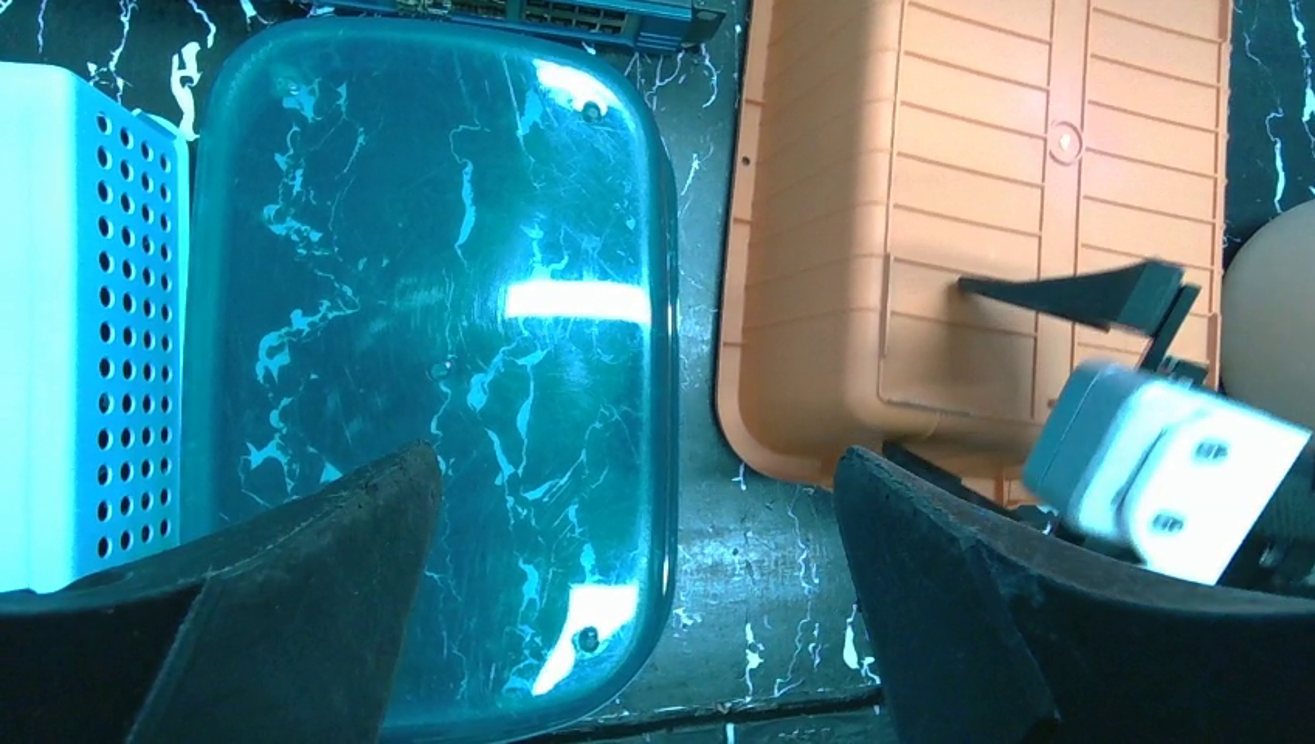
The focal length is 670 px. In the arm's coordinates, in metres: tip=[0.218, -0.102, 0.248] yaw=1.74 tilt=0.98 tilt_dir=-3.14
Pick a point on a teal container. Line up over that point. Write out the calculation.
Teal container: at (431, 290)
Where the gripper would land: (540, 444)
Gap right in the picture ~ -0.061 m
Gap up in the picture ~ 0.084 m
Picture right, in the arm's axes = (cos(yaw), sin(yaw)) = (cos(1.74), sin(1.74)) = (-0.168, 0.986)
Picture up, in the arm's axes = (-sin(yaw), cos(yaw)) = (-0.986, -0.168)
Move = gap right * picture right + gap up * picture up = -0.061 * (-0.168, 0.986) + 0.084 * (-0.986, -0.168) = (-0.073, -0.074) m
New position = tip + move = (0.218, -0.102) + (-0.073, -0.074) = (0.145, -0.176) m
Distance to move = sqrt((-0.073)**2 + (-0.074)**2) = 0.104 m
Lined up to begin with (within 0.02 m)? 0.104 >= 0.02, so no
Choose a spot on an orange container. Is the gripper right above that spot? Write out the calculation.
Orange container: at (983, 138)
Where the gripper would land: (540, 444)
Gap right in the picture ~ 0.206 m
Gap up in the picture ~ 0.151 m
Picture right, in the arm's axes = (cos(yaw), sin(yaw)) = (cos(1.74), sin(1.74)) = (-0.168, 0.986)
Picture up, in the arm's axes = (-sin(yaw), cos(yaw)) = (-0.986, -0.168)
Move = gap right * picture right + gap up * picture up = 0.206 * (-0.168, 0.986) + 0.151 * (-0.986, -0.168) = (-0.183, 0.178) m
New position = tip + move = (0.218, -0.102) + (-0.183, 0.178) = (0.035, 0.076) m
Distance to move = sqrt((-0.183)**2 + 0.178**2) = 0.255 m
Lined up (within 0.02 m)? 0.255 >= 0.02, so no
